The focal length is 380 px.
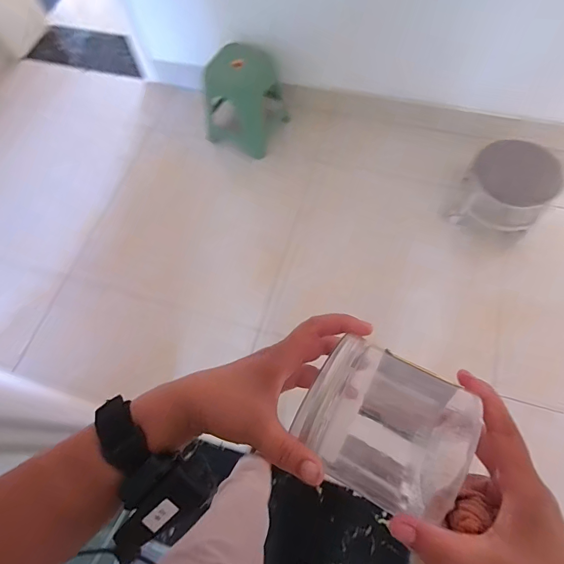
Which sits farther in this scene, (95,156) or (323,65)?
(323,65)

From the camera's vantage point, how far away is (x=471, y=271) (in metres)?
1.536

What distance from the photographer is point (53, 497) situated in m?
0.252

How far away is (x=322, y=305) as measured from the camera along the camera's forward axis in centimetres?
145.7

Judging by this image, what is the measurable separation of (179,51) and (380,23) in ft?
4.135

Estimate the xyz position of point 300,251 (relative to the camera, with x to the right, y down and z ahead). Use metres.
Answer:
(0.072, -0.119, 1.462)

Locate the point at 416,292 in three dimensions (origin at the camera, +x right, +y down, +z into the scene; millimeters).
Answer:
(505, 39, 1411)

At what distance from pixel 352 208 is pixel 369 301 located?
0.379m

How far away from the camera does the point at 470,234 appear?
152.4 centimetres

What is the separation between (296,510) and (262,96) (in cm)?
148.3

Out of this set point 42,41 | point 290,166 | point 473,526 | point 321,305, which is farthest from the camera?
point 42,41

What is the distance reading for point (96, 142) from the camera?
1775 millimetres

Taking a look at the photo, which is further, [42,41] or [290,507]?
[42,41]

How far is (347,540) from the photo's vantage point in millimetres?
1079

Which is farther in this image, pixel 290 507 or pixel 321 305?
pixel 321 305

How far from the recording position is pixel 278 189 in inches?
61.10

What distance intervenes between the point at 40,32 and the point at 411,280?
2.308 m

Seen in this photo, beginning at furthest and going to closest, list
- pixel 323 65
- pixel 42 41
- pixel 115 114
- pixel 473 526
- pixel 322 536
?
pixel 323 65 → pixel 42 41 → pixel 115 114 → pixel 322 536 → pixel 473 526

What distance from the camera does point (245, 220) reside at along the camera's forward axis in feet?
5.042

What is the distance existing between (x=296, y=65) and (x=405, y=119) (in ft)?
2.530

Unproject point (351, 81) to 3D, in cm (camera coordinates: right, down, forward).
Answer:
(46.1, -133.9, 251.6)

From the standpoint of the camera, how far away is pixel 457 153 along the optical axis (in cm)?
221.5

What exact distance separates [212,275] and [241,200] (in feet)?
1.084
